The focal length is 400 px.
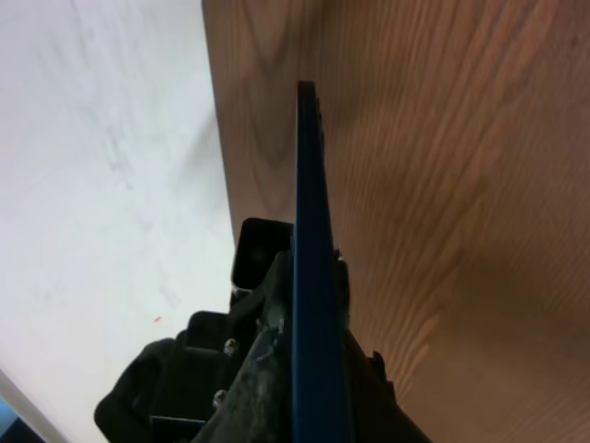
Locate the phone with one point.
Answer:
[311, 234]

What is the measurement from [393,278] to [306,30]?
28.0cm

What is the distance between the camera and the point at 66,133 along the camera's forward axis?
1.298ft

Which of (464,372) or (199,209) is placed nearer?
(464,372)

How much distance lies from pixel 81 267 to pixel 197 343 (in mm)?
366

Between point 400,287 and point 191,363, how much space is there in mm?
331

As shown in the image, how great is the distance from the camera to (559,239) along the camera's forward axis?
1.013 ft

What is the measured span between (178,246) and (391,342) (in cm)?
32.7

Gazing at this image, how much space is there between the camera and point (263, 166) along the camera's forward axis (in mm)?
518

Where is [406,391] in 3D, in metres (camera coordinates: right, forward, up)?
(0.158, 0.563, -0.241)

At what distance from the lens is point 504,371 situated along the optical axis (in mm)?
417

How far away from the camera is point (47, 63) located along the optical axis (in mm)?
356

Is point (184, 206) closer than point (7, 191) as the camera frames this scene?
No

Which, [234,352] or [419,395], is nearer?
[234,352]

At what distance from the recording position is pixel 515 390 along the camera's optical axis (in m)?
0.421

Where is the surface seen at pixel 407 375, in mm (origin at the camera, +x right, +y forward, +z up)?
(153, 540, -210)

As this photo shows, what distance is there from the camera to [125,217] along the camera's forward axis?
493 mm

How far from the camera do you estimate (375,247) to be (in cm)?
45.5
